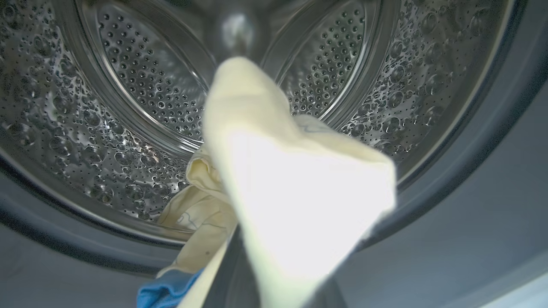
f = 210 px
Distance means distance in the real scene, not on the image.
- how far pixel (x=452, y=186) from pixel (x=498, y=61)
No need to be exact.
- Pixel (x=452, y=186) and pixel (x=498, y=61) are 8 cm apart.
- I want to know how far pixel (x=498, y=61) is from the camera. No need to be exact.
- The depth of pixel (x=498, y=61) is 12 cm.
- Guess how far pixel (x=242, y=12) is from the lens. No need to be exact.
- From the lens, pixel (x=242, y=12) is about 30 cm away.
